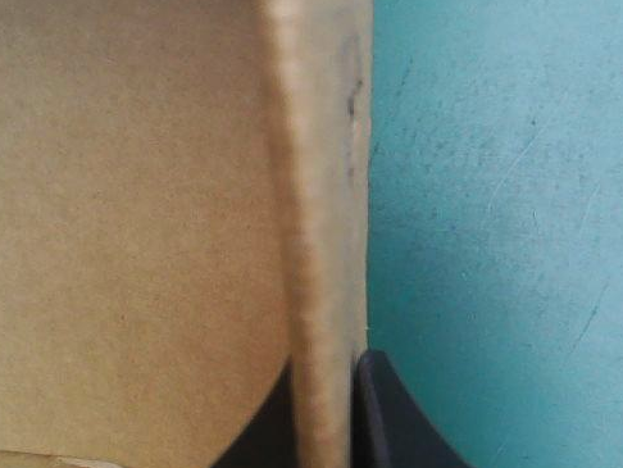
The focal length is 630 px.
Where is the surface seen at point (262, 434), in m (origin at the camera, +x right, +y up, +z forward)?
(-0.007, -0.028, 0.089)

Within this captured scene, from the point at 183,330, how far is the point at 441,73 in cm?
25.2

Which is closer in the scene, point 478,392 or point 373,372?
point 373,372

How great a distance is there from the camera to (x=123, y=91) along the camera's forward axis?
0.158 m

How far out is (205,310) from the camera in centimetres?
17.3

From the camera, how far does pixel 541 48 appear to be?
353 mm

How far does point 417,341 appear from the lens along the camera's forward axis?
0.348 meters

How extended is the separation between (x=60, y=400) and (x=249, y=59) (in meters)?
0.116

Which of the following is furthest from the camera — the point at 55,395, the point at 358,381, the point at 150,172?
the point at 55,395

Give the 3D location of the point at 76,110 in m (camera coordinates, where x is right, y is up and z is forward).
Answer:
(-0.059, 0.031, 0.162)

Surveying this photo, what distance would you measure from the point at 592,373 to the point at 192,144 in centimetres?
25.5

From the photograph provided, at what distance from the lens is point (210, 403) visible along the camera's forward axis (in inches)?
7.14

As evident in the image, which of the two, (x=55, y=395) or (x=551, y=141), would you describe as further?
(x=551, y=141)

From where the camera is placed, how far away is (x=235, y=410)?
18.1 cm

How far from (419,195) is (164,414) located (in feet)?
0.713

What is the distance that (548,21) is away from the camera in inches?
13.97

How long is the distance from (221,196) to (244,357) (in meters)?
0.045

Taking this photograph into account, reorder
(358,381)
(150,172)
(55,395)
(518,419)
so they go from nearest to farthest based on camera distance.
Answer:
(358,381) < (150,172) < (55,395) < (518,419)

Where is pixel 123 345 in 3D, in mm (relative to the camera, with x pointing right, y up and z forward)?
(-53, -31, 181)

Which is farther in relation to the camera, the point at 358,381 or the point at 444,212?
the point at 444,212

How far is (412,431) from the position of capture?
89 millimetres

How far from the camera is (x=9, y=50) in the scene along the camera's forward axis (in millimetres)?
162

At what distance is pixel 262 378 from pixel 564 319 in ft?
0.693
